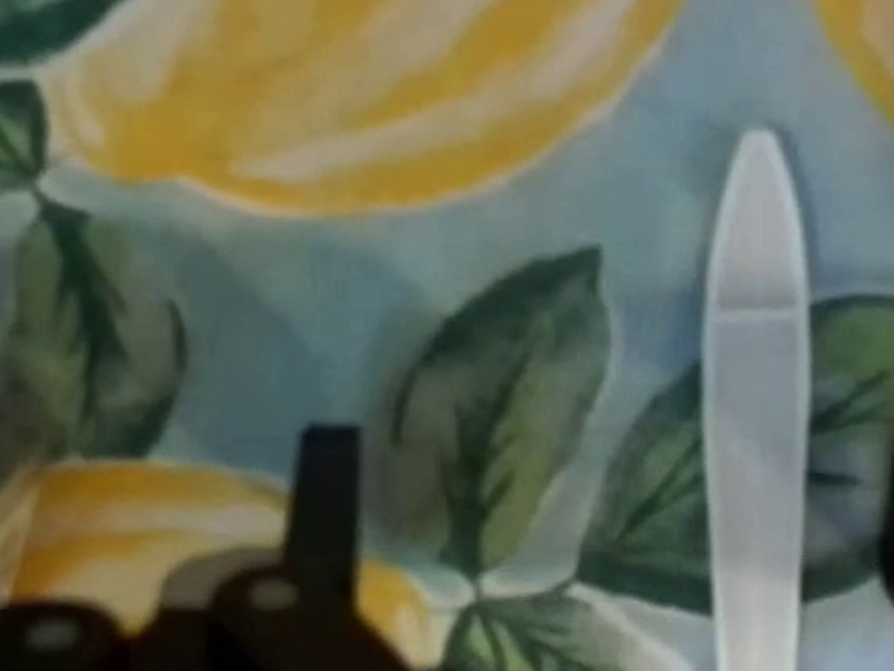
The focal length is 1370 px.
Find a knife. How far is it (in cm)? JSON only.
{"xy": [760, 476], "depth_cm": 16.4}
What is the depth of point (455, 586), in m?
0.172
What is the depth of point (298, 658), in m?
0.109
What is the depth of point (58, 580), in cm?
17.8
